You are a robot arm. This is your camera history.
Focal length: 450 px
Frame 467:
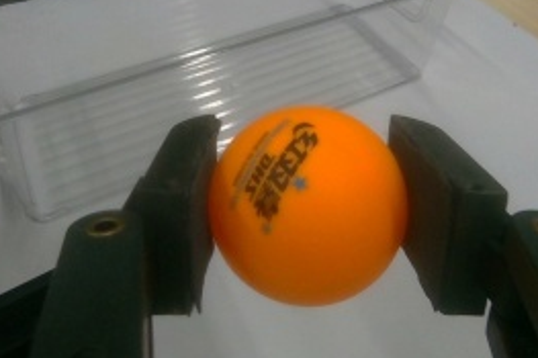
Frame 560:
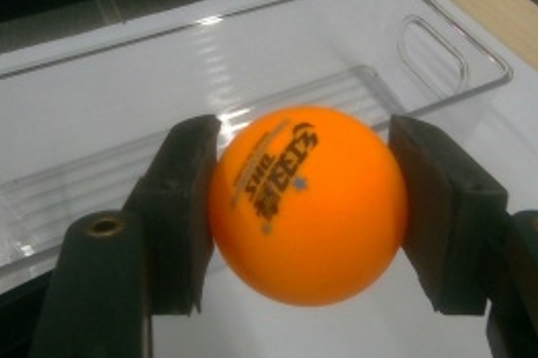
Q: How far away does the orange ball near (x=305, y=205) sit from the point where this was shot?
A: Approx. 0.074 m.
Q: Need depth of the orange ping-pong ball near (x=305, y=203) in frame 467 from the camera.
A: Approx. 0.074 m.
